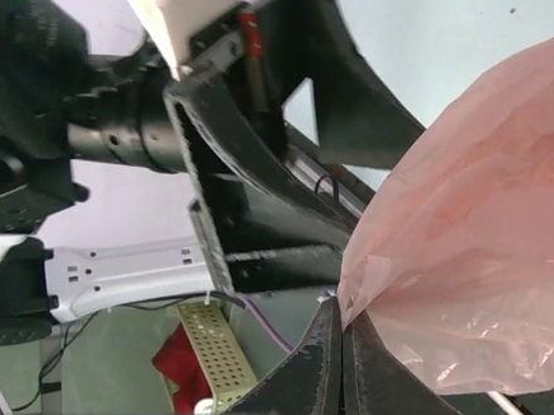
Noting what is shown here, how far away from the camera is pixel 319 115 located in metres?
0.313

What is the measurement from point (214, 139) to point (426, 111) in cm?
40.4

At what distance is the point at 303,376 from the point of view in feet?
0.291

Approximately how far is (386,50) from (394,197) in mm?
503

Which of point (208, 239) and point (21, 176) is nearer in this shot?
point (208, 239)

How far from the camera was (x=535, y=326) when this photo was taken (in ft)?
0.524

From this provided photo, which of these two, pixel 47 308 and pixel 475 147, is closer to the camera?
pixel 475 147

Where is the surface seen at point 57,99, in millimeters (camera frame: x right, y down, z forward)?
(-97, -48, 265)

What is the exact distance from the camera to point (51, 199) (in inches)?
12.31

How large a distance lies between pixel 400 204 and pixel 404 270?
19mm

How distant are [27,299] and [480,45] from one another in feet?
1.541

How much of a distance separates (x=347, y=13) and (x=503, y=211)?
576 mm

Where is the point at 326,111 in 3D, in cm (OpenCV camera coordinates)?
(2.9, -5.3, 30.9)

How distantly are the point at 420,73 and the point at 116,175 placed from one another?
0.472 m

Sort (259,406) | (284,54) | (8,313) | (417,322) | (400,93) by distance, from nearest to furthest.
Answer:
(259,406)
(417,322)
(284,54)
(8,313)
(400,93)

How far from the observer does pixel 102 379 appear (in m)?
0.991

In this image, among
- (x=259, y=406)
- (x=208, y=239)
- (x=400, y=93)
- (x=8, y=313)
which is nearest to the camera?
(x=259, y=406)

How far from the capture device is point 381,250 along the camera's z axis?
14.3cm

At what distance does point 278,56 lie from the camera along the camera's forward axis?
0.275m

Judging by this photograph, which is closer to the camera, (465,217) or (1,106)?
(465,217)

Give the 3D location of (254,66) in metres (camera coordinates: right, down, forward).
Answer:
(-0.009, -0.065, 0.264)

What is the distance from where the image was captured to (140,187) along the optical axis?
0.858m

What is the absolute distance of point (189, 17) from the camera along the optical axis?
0.764 ft
